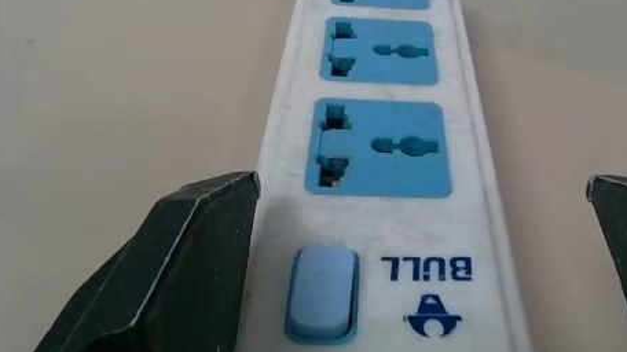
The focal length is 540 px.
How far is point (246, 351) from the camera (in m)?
0.084
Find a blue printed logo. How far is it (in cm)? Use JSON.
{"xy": [432, 308], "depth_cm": 9.7}
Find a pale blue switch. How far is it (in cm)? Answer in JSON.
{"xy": [322, 304], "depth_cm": 9.2}
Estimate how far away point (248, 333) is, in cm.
8.7
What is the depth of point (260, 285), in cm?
9.6
